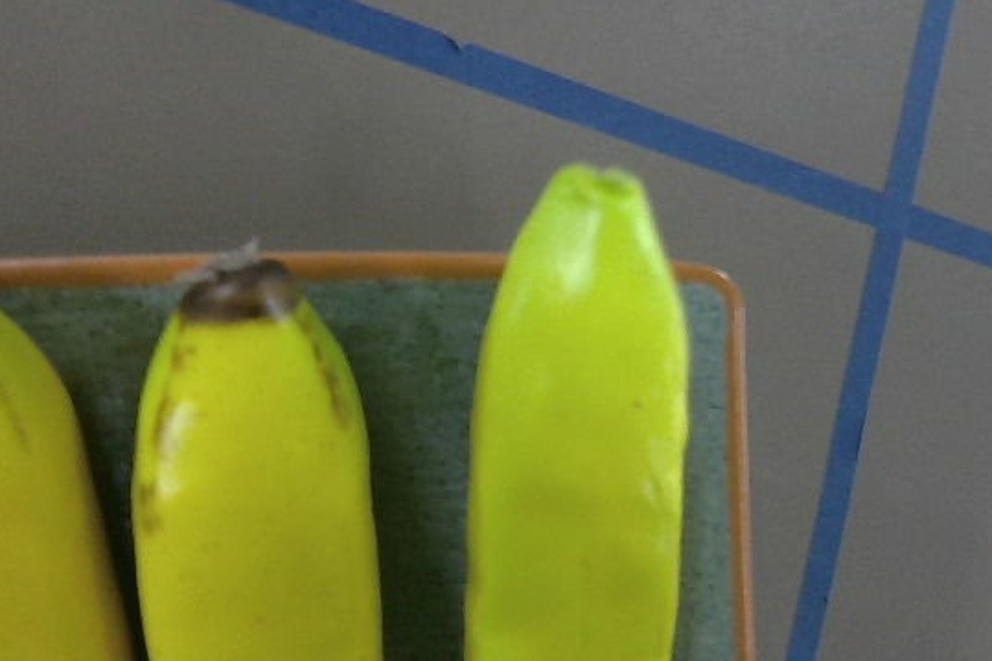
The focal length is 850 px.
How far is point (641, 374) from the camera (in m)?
0.122
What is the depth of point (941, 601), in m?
0.257
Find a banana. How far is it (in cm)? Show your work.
Location: (251, 503)
Edge pixels: (137, 541), (371, 522)
Size in pixels = √((371 - 137)² + (541 - 522)²) = 235 px
Actual size ≈ 3.4 cm
Depth = focal length · actual size / size in pixels = 850 · 3.4 / 235 = 12.3 cm
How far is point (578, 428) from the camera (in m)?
0.122
